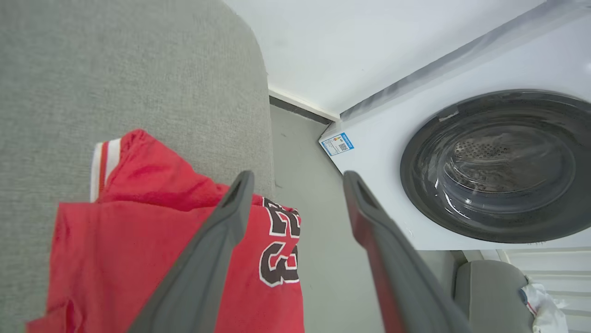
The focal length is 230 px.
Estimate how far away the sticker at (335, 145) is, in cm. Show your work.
Actual size ≈ 9.8 cm
Edges: (325, 150), (349, 140)
Size in the image = √((349 - 325)² + (150 - 140)²) = 26 px
Depth = focal length · actual size / size in the image = 230 · 9.8 / 26 = 86.7 cm
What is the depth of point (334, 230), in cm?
79.2
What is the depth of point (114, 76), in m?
0.174
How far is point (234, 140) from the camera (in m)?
0.237
